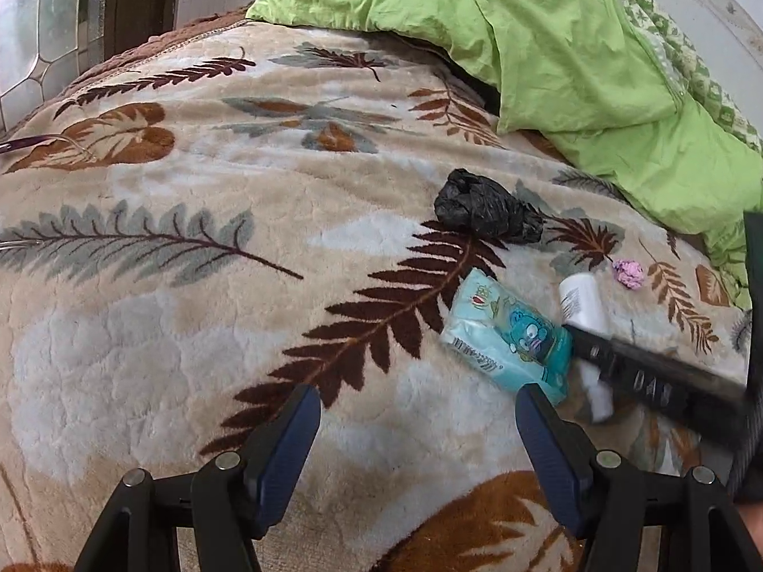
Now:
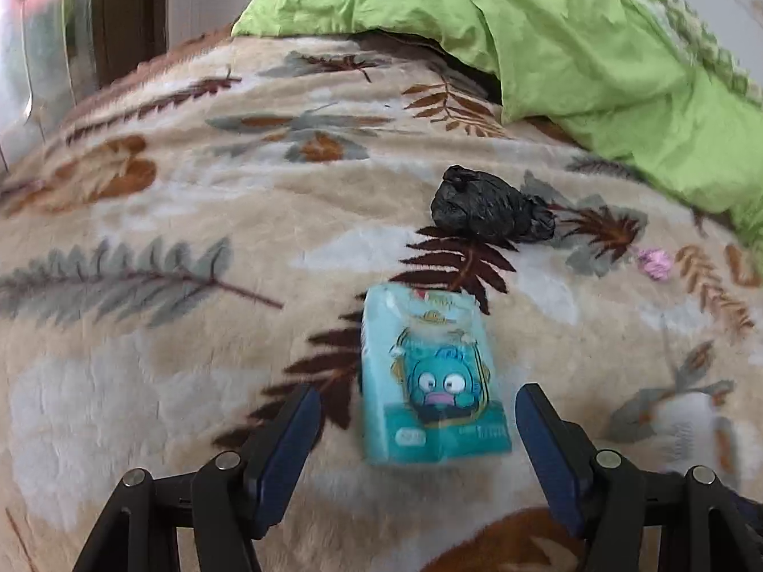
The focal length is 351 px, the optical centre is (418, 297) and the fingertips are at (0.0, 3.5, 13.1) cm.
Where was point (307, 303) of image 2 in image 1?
[324, 277]
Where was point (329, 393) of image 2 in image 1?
[344, 358]
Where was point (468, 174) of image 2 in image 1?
[471, 177]
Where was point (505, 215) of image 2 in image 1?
[502, 217]
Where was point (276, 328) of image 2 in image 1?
[296, 296]
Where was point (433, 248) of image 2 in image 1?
[435, 239]
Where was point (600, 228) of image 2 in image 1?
[581, 237]
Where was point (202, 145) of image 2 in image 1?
[219, 122]
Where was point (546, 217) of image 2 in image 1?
[536, 222]
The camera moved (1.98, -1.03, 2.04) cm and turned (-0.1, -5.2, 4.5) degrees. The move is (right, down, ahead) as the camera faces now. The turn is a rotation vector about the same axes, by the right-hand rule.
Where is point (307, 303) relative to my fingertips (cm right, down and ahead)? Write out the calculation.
Same point in image 1: (324, 277)
Lens distortion: small
Corrected for the turn = (324, 277) rotated by (0.1, 5.2, -4.5) degrees = (356, 283)
Parallax in x = 356 - 307 = 49 px
Pixels from centre = 356 - 418 = -62 px
Depth = (focal length × move right - pixels from centre × move ahead) / parallax = (351 × 1.98 - (-62) × 2.04) / 49 = (694.98 - (-126.48)) / 49 = 821.46 / 49 = 16.8 cm
Right of the camera ≈ -5.5 cm
Down from the camera ≈ 0.3 cm
From the fingertips = (right, down, depth) - fingertips = (-5.5, 0.3, 16.8) - (0.0, 3.5, 13.1) = (-5.5, -3.2, 3.7) cm
If I closed now, would that point be between the fingertips? no
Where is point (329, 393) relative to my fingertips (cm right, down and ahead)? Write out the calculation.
Same point in image 1: (344, 358)
Lens distortion: small
Corrected for the turn = (344, 358) rotated by (0.1, 5.2, -4.5) degrees = (382, 361)
Parallax in x = 382 - 329 = 53 px
Pixels from centre = 382 - 418 = -36 px
Depth = (focal length × move right - pixels from centre × move ahead) / parallax = (351 × 1.98 - (-36) × 2.04) / 53 = (694.98 - (-73.44)) / 53 = 768.42 / 53 = 14.5 cm
Right of the camera ≈ -3.9 cm
Down from the camera ≈ 4.2 cm
From the fingertips = (right, down, depth) - fingertips = (-3.9, 4.2, 14.5) - (0.0, 3.5, 13.1) = (-3.9, 0.7, 1.4) cm
If I closed now, would that point be between the fingertips? maybe
